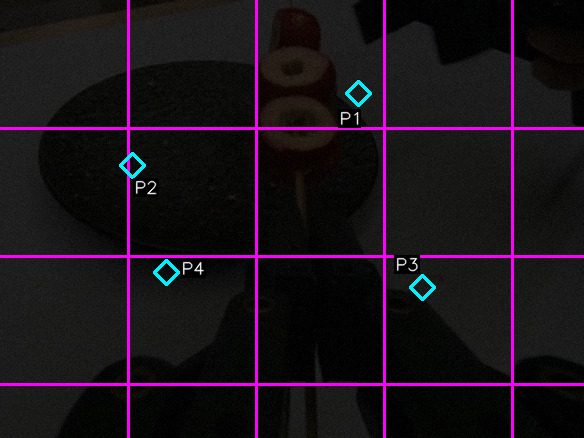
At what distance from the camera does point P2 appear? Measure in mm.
234 mm
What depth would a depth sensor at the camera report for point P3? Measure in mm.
214 mm
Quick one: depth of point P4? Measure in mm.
197 mm
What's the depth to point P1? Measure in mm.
367 mm
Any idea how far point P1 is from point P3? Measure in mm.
215 mm
